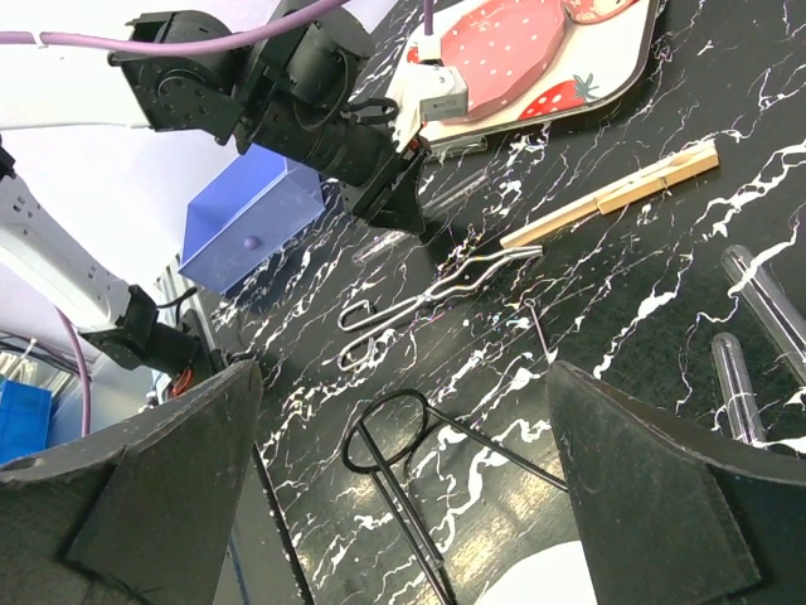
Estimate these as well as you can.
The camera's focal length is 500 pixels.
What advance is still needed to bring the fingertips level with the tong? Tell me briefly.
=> Roughly 23.8 cm.
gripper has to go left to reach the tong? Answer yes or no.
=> yes
